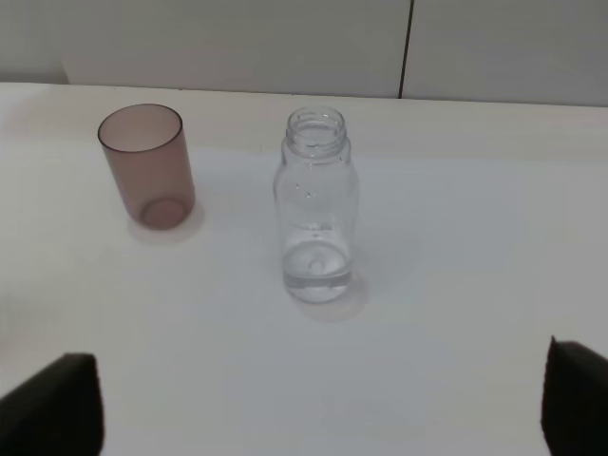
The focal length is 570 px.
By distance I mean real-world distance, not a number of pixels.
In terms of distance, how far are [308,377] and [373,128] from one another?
0.32 metres

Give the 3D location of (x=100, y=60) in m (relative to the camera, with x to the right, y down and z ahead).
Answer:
(-0.248, -0.211, 0.709)

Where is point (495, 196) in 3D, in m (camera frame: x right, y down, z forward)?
(0.187, -0.034, 0.555)

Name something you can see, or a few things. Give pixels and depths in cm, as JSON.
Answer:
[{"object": "bottle", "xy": [317, 203], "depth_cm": 40.5}, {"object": "mauve-pink cup", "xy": [147, 166], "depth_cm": 47.4}]

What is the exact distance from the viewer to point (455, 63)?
66.6 centimetres

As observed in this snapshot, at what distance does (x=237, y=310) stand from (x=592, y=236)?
32.2 centimetres

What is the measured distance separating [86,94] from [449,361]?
0.53 metres

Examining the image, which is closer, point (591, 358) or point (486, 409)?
point (591, 358)

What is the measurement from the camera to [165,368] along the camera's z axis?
1.410 ft

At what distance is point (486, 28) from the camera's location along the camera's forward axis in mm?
632

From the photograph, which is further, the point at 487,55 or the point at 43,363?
the point at 487,55

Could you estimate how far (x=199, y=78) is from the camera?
0.71m

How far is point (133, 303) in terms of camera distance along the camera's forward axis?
1.553 feet

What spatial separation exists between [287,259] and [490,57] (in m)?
0.37

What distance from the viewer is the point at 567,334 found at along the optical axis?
444 mm

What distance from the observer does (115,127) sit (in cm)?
49.1

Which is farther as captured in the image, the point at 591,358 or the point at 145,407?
the point at 145,407

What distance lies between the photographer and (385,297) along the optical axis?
0.47m
